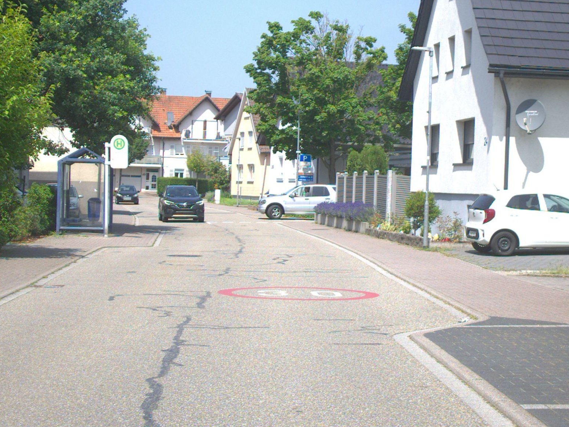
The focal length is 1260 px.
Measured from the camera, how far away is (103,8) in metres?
38.0

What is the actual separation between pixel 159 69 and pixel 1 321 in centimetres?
2931

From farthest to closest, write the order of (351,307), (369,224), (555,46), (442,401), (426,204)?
(369,224) > (426,204) > (555,46) > (351,307) > (442,401)

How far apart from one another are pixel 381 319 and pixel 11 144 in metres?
11.6

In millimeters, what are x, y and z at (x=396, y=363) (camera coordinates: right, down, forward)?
(1010, 1347, 11430)

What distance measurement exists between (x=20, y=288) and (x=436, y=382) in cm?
963

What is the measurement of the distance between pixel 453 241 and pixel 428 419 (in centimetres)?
2317

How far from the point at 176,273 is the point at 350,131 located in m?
42.9

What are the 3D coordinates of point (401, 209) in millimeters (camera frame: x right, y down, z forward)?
(3808, -145, 40881)

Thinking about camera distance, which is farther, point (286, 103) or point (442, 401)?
point (286, 103)

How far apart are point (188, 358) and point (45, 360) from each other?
128 centimetres

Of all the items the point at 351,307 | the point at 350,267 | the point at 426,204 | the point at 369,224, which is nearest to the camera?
the point at 351,307

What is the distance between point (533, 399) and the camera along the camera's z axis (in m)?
9.37

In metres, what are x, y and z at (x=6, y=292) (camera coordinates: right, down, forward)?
(-3.94, 1.12, 17.80)

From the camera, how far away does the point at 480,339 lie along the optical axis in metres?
13.0

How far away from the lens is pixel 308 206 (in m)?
60.8

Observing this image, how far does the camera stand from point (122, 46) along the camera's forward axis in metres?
42.8

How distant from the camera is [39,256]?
82.9 feet

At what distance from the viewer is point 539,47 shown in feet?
102

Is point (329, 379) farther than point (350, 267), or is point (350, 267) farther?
point (350, 267)

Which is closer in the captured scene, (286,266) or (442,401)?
(442,401)

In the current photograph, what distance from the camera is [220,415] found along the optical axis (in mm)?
8680

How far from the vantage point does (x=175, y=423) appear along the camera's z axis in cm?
828
